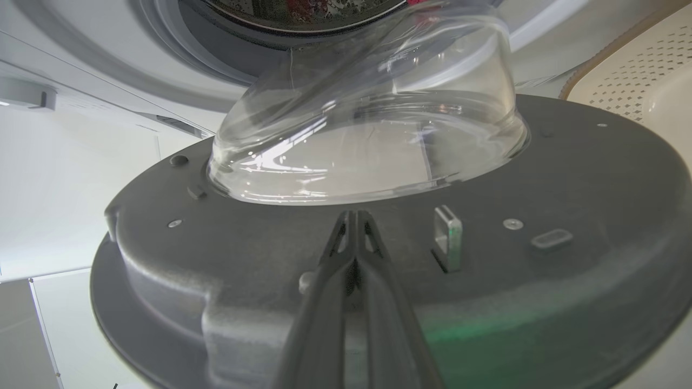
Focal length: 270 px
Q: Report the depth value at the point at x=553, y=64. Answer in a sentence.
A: I'd say 29 cm.
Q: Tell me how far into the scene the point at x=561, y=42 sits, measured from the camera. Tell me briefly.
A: About 25 cm from the camera.
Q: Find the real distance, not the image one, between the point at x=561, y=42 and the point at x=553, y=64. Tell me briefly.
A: Around 4 cm, point to point.
